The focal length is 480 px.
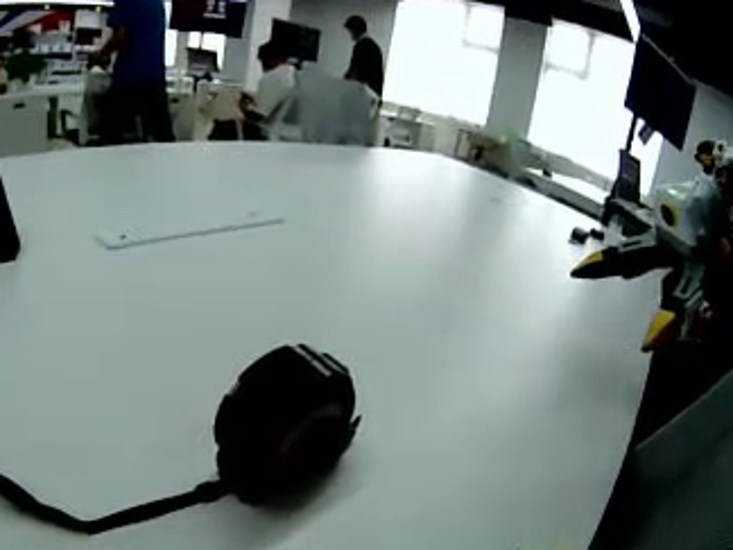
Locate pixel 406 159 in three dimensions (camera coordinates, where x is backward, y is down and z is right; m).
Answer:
(-1.717, -0.417, 0.156)

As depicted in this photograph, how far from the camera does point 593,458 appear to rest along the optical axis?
1.285ft

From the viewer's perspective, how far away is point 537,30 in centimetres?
529.2

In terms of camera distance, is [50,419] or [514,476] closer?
[50,419]

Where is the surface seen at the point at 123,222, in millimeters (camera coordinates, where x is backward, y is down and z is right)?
(-597, -78, -330)

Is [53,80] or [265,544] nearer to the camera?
[265,544]

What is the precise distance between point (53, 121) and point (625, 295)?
3530 millimetres

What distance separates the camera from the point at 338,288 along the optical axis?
1.843 ft

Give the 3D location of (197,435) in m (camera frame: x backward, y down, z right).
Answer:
(-0.296, 0.109, -0.111)

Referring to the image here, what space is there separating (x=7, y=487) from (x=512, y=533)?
329 mm

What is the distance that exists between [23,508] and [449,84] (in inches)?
261.15

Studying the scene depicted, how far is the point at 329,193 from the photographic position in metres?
0.97

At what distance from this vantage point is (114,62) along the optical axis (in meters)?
2.47

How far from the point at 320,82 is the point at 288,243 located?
1441 millimetres

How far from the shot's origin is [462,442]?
36.7 cm

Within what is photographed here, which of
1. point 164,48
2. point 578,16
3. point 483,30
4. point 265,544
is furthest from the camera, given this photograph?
point 483,30

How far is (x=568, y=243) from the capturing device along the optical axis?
117.7cm

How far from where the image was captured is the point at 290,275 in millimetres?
566

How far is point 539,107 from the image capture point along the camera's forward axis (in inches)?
217.33

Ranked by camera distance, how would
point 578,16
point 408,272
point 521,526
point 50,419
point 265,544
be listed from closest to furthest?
point 265,544
point 50,419
point 521,526
point 408,272
point 578,16

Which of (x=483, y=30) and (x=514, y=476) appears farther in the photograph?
(x=483, y=30)

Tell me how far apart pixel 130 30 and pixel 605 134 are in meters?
5.04

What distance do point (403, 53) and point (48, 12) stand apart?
499.5cm
